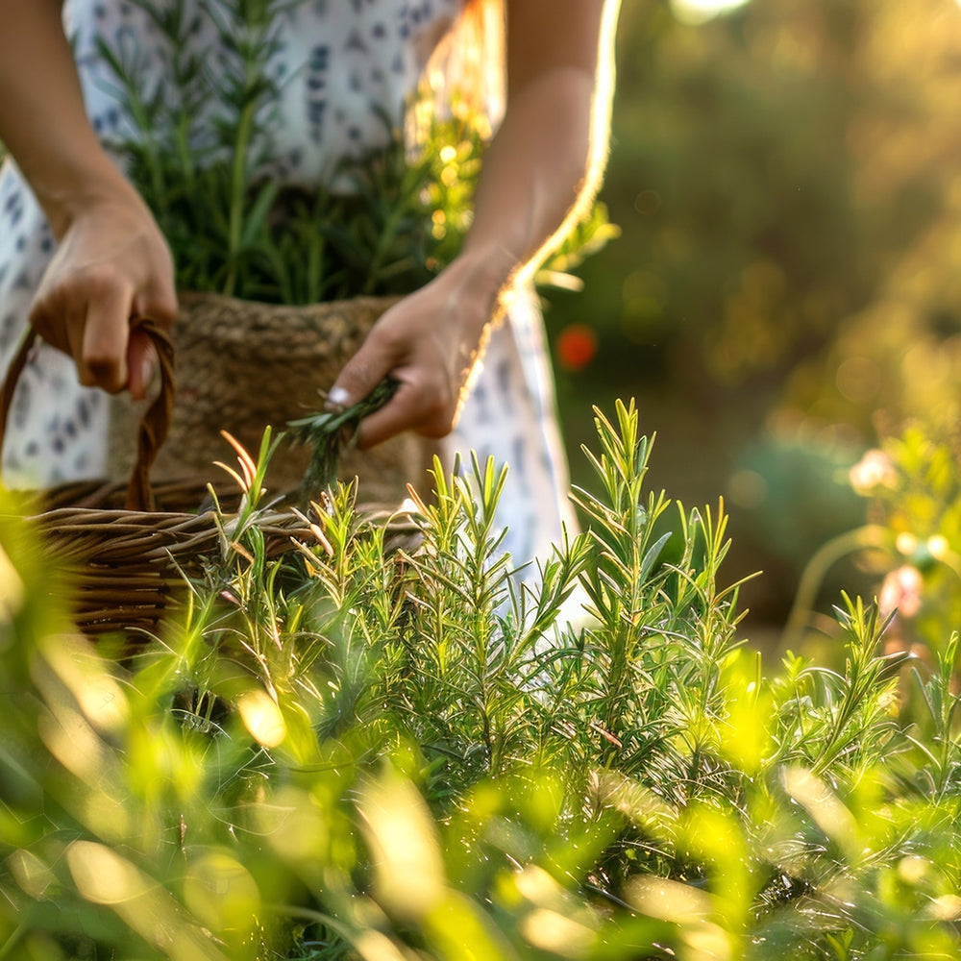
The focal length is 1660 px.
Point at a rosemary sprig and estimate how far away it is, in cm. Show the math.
Position in the image: (333, 437)
Edge pixels: (297, 496), (386, 377)
Size in pixels = sqrt((386 - 297)**2 + (496 - 377)**2) = 149 px
Actual size ~ 11.0 cm
Depth = focal length * actual size / size in pixels = 1660 * 11.0 / 149 = 122.6 cm
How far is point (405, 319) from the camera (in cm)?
134.4
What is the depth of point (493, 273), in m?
1.467
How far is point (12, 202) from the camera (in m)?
1.774
